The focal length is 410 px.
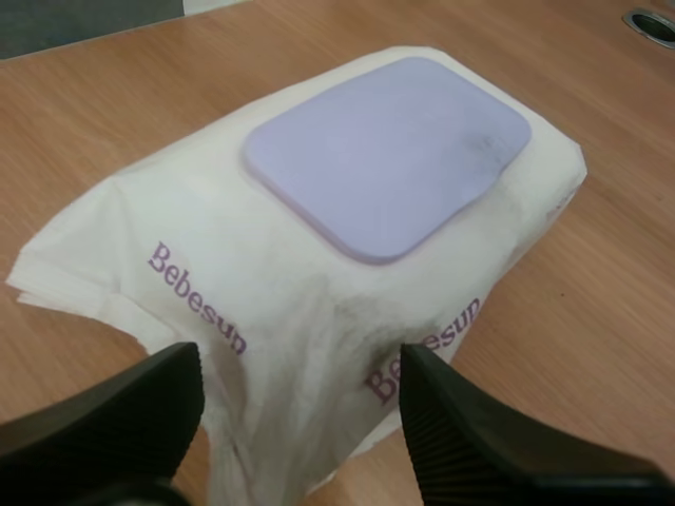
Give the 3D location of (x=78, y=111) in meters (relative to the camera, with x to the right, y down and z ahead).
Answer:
(-0.138, -0.073, 0.210)

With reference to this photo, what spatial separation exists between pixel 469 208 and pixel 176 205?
0.308ft

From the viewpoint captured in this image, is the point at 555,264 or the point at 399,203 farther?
the point at 555,264

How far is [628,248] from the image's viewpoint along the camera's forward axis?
0.252 metres

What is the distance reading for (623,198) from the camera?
0.909ft

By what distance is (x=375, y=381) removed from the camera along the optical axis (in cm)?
11.8

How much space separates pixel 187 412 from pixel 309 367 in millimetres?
33

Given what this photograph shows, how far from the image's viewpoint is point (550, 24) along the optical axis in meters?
0.391

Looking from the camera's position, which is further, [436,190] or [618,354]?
[618,354]

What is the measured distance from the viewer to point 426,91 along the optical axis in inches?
6.30

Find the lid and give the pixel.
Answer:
[390, 153]

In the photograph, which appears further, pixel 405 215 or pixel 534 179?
pixel 534 179

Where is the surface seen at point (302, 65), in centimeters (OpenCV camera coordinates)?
(-2.8, -12.4, 27.1)

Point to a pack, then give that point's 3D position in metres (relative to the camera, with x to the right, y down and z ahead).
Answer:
(317, 265), at (-0.008, 0.004, 0.116)

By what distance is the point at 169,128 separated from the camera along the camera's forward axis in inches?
8.56

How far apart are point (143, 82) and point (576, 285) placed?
10.56 inches

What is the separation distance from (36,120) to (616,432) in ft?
1.031

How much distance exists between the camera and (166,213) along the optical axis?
4.95 inches

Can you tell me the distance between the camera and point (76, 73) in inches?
8.78
